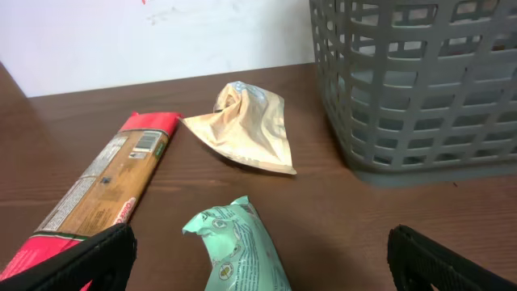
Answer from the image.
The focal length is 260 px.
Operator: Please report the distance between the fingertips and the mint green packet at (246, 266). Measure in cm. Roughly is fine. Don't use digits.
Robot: Twelve centimetres
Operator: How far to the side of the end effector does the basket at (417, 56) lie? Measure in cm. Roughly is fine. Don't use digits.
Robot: Right by twelve centimetres
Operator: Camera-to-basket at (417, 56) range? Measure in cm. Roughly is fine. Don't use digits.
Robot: Twenty centimetres
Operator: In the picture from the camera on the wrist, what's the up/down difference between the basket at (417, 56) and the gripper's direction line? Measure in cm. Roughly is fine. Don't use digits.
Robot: Up by five centimetres
